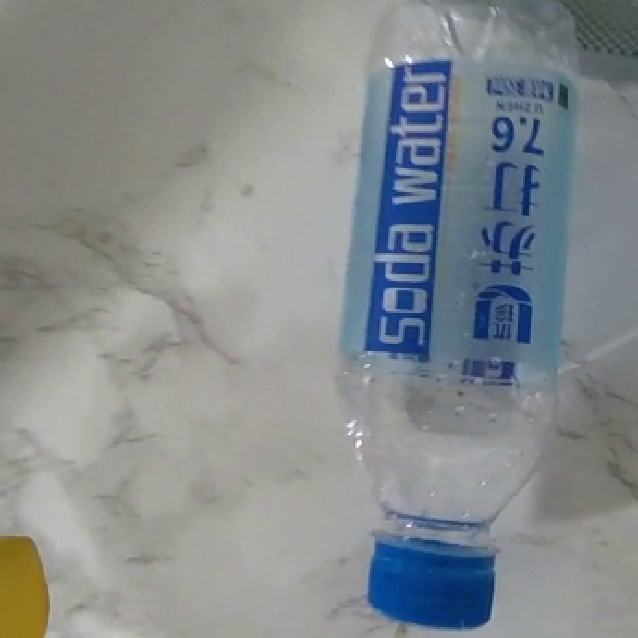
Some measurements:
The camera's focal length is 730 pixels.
Q1. The blue-labelled bottle near (455, 270): lateral and vertical shift needed to align the TCP (metres)?
A1. Right: 0.022 m, up: 0.005 m

Q2. What is the fingertip distance to the blue label near (398, 304) (metres)?
A2. 0.091 m

Q3. Tell me how far into the scene the blue-labelled bottle near (455, 270) sits, measured from the camera. Measure in metres.
A3. 0.174 m

